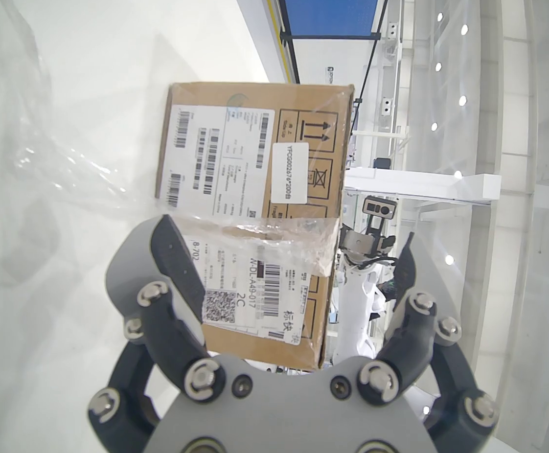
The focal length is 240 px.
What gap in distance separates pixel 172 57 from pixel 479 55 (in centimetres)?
669.8

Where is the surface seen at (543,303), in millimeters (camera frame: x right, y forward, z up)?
(4728, 3456, -1384)

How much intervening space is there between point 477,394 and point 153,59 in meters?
0.276

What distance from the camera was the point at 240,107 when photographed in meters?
0.197

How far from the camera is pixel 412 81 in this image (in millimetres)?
5497

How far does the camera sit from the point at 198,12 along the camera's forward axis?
232mm

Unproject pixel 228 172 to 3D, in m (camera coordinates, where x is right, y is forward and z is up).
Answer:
(-0.039, 0.199, 0.046)

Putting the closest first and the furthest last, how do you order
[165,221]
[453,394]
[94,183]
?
[453,394] < [165,221] < [94,183]

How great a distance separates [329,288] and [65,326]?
183 mm

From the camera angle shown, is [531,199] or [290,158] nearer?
[290,158]

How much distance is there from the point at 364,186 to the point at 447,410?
6629 millimetres

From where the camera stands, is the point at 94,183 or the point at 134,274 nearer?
the point at 134,274

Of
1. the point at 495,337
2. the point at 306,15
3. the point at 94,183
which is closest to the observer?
the point at 94,183

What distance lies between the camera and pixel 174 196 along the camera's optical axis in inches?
8.21

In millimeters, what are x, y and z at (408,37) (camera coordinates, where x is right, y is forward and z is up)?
(3362, 5351, 4800)

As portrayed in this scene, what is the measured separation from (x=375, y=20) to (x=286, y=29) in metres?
0.979

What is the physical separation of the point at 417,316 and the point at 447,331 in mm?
12

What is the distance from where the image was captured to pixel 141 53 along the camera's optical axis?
17.7cm

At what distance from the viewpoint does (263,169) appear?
19.3 cm

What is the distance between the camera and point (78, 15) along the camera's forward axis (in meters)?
0.128

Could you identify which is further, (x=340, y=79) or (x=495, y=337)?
(x=495, y=337)

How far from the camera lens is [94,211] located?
16.1 cm

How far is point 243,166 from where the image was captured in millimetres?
197
